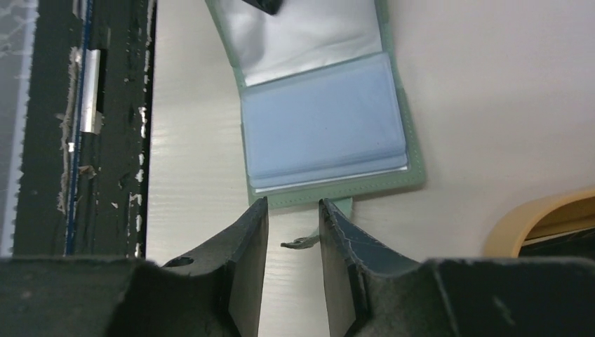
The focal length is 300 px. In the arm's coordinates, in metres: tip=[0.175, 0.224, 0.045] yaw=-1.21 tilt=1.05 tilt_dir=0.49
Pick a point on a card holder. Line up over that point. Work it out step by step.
Card holder: at (331, 147)
Where the gripper would land: (306, 205)
Gap right in the image ≈ 0.017 m
Gap up in the image ≈ 0.032 m
Image right, in the arm's axes = (cos(yaw), sin(yaw)) = (cos(-1.21), sin(-1.21)) = (0.353, -0.936)
Image up, in the arm's axes = (-sin(yaw), cos(yaw)) = (0.936, 0.353)
Move = gap right * image right + gap up * image up = 0.017 * (0.353, -0.936) + 0.032 * (0.936, 0.353) = (0.036, -0.005) m
Goal = tip + move = (0.175, 0.224) + (0.036, -0.005) = (0.211, 0.219) m
Distance to move = sqrt(0.036^2 + (-0.005)^2) = 0.036 m
Lined up to begin with (within 0.02 m)? 0.036 >= 0.02, so no
